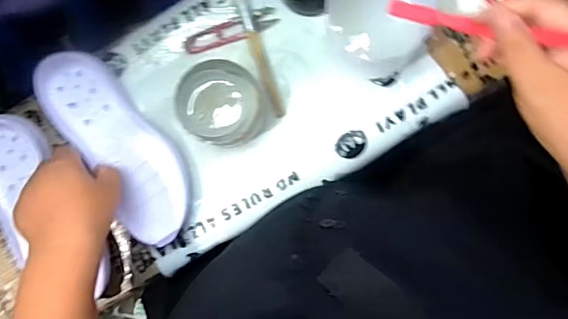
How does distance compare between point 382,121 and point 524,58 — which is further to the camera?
point 382,121

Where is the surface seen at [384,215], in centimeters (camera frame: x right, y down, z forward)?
(8.3, 4.6, 38.6)

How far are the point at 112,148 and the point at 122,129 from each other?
2.2 cm

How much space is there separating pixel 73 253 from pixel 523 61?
1.204 ft

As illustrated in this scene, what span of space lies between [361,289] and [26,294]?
256 mm

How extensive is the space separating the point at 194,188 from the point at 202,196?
0.012m

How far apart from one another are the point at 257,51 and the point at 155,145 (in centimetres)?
14.6

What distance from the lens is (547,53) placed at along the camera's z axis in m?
0.305

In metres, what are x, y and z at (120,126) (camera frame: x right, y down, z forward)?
(-0.171, -0.035, 0.491)

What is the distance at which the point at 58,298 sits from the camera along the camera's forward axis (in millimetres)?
367

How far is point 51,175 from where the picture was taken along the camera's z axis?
1.359 feet

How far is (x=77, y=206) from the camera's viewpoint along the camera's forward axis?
39.9cm

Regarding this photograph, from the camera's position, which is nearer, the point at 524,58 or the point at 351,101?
the point at 524,58

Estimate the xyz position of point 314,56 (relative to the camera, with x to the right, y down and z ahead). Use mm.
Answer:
(32, -110, 501)

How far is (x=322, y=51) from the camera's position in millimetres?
501

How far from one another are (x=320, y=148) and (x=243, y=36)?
14.3 cm

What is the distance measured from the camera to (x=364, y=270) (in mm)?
306

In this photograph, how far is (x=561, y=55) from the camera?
301mm

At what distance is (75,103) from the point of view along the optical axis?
1.608 ft

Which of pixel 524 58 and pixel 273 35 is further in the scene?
pixel 273 35

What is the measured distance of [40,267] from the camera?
0.369 m
